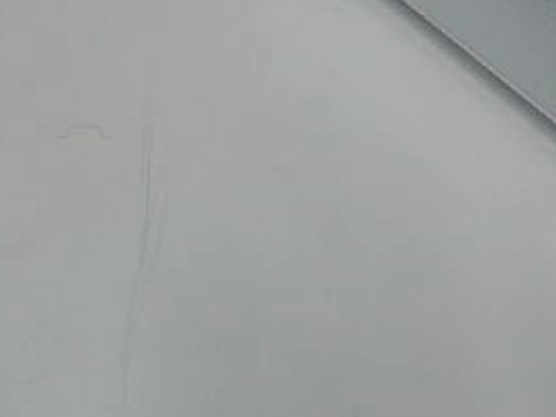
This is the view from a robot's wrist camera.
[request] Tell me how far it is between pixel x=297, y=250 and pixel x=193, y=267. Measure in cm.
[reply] About 4.2 centimeters
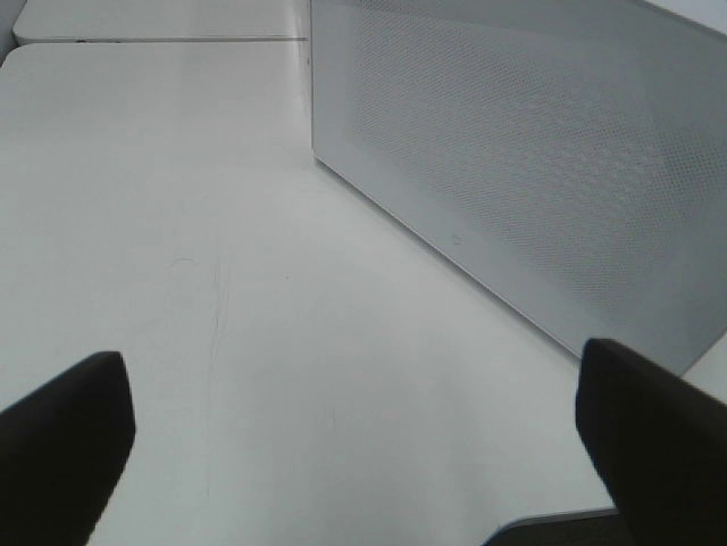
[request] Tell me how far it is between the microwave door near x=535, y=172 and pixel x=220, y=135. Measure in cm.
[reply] About 33.7 centimeters
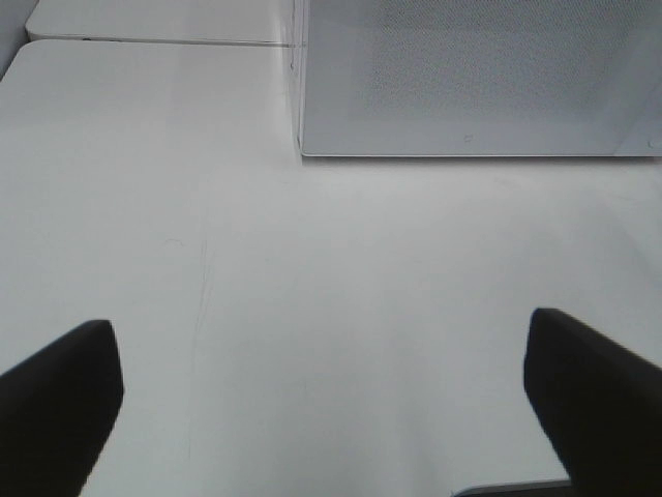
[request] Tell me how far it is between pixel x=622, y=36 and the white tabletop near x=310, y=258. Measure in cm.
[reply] About 34.4 centimeters
